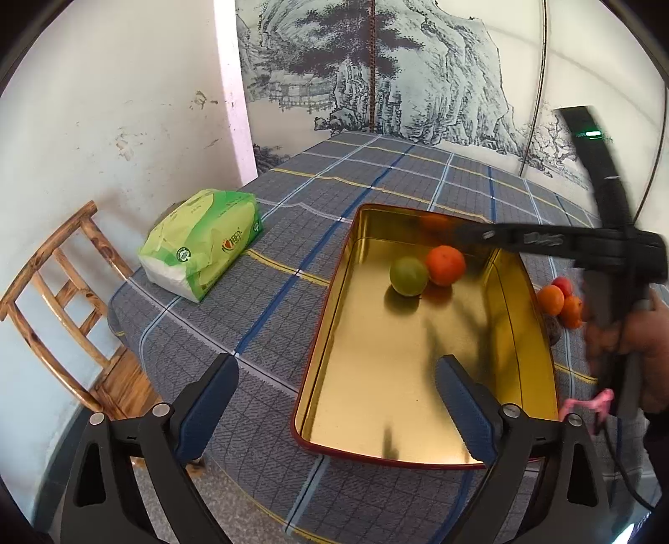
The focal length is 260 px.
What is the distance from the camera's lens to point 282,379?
0.622 feet

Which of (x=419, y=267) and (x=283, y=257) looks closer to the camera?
(x=419, y=267)

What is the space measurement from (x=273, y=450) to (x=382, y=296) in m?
0.167

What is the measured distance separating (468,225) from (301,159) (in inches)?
16.19

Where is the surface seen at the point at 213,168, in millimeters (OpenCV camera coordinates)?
(-488, -458, 873)

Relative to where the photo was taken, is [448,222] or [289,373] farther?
[448,222]

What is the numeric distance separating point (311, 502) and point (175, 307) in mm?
225

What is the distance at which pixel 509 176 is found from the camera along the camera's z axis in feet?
1.649

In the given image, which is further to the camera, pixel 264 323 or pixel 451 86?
pixel 451 86

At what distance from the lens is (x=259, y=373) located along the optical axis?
0.192 meters

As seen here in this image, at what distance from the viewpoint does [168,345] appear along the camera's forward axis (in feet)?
0.672

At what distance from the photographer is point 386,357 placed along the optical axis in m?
0.201

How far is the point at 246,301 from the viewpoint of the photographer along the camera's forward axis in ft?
0.793

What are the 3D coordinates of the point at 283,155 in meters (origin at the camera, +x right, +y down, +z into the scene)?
(-0.202, -0.498, 0.901)

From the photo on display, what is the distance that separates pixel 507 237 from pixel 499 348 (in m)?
0.120

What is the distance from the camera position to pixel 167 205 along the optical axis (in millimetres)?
754

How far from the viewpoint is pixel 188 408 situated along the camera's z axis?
6.6cm

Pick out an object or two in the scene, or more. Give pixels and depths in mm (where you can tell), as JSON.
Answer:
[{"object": "orange", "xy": [445, 265], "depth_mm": 234}, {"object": "red fruit", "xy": [563, 286]}, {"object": "green fruit", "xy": [409, 276], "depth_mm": 223}, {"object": "wooden chair", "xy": [63, 301]}, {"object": "gold tin tray", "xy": [418, 393], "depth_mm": 179}, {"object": "green tissue pack", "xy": [201, 243], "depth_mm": 232}]
